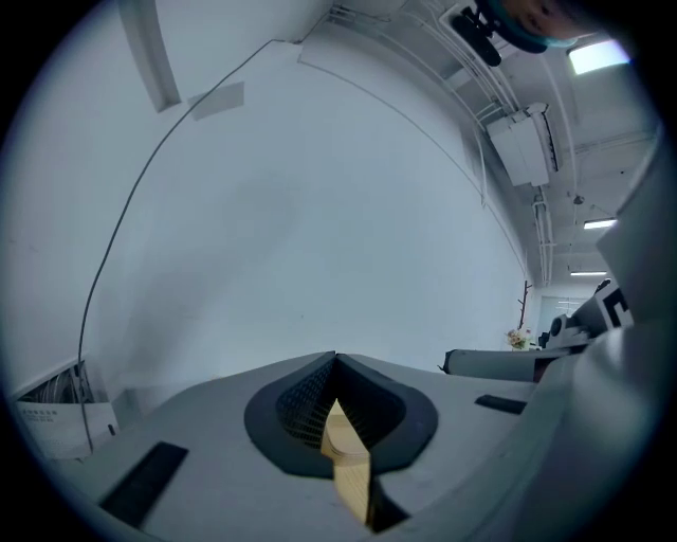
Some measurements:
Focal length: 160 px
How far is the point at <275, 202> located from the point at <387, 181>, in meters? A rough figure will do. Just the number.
0.45

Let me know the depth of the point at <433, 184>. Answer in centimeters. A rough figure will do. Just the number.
72

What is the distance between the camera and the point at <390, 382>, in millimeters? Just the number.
63

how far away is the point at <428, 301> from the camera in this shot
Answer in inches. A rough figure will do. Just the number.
27

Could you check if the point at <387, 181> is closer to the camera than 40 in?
Yes.

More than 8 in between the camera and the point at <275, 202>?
Yes.

